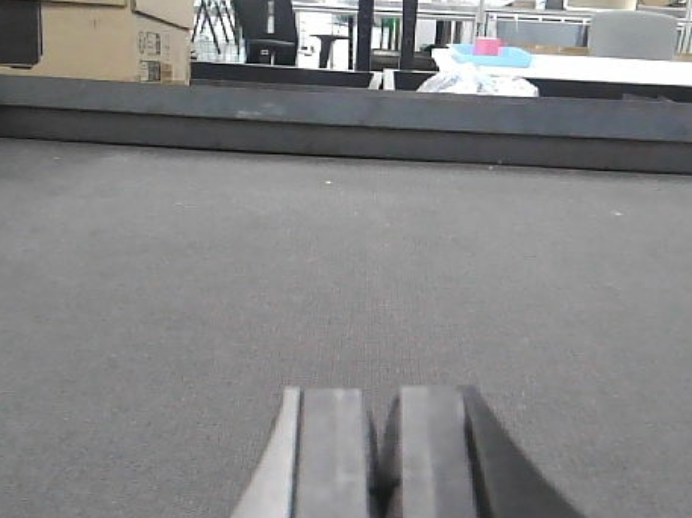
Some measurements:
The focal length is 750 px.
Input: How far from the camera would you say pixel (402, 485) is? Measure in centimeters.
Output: Around 9.3 centimeters.
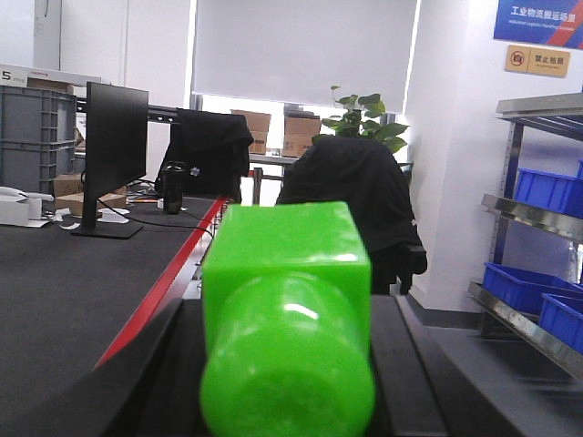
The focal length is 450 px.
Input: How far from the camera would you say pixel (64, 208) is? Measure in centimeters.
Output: Around 154.6 centimeters.
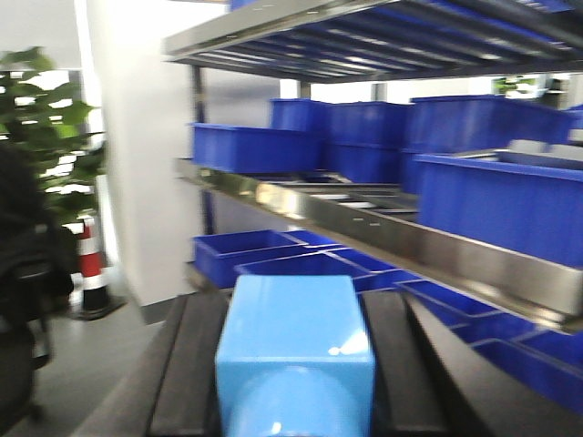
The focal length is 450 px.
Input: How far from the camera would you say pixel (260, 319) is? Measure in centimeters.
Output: Around 9.2 centimeters.
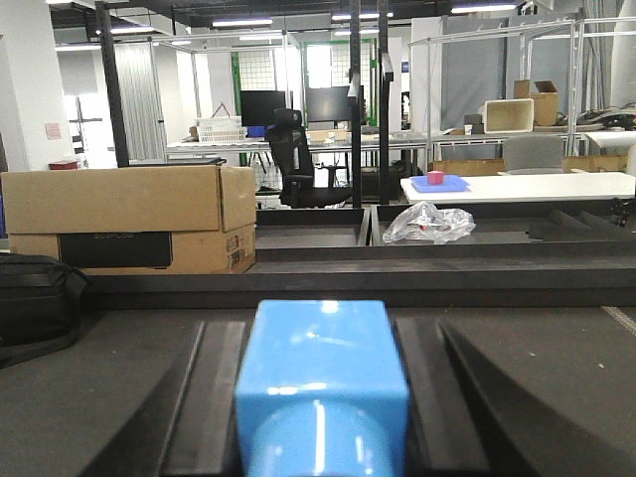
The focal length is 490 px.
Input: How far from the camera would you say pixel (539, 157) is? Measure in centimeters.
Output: Around 295.7 centimeters.
